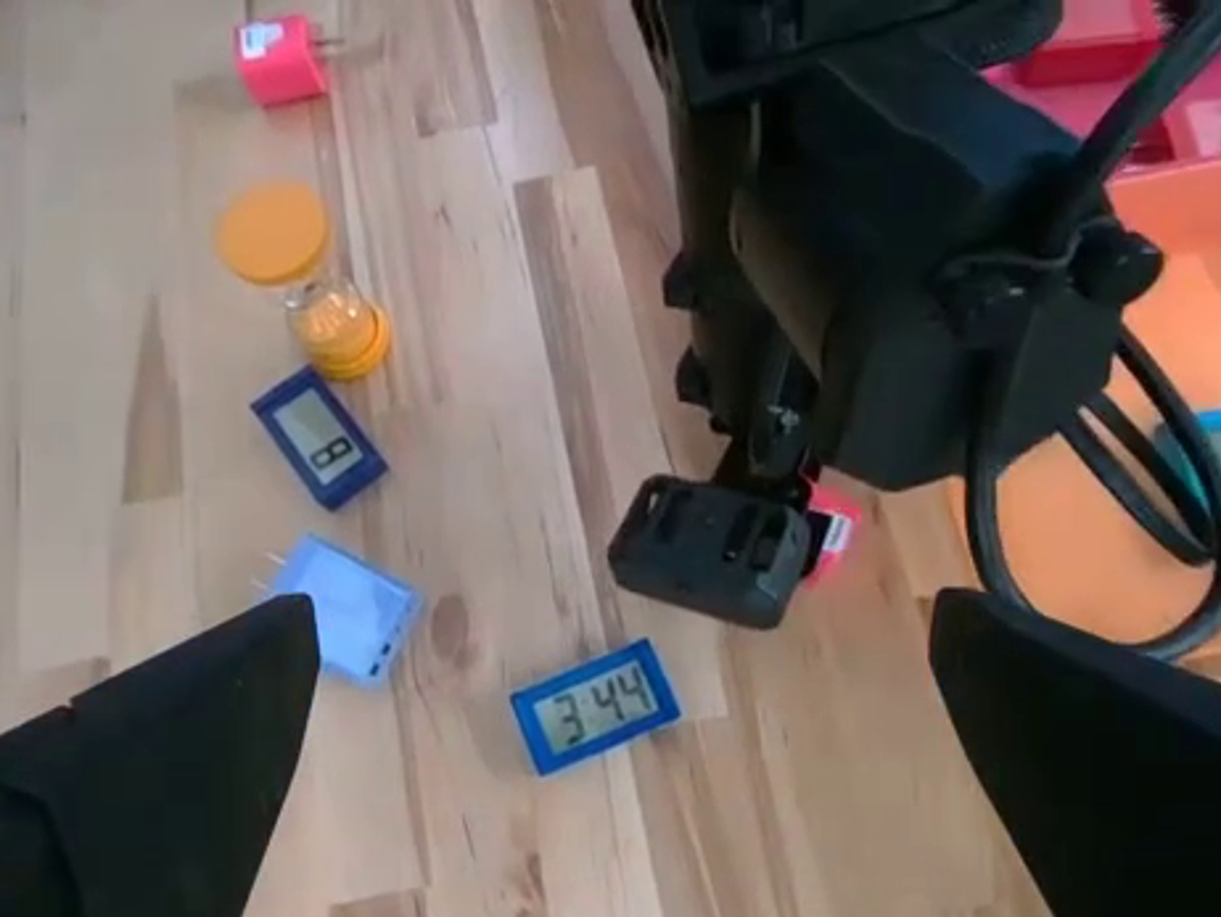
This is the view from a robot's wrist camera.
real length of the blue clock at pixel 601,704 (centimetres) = 6.1
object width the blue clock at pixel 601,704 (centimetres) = 3.5
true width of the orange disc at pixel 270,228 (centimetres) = 4.4
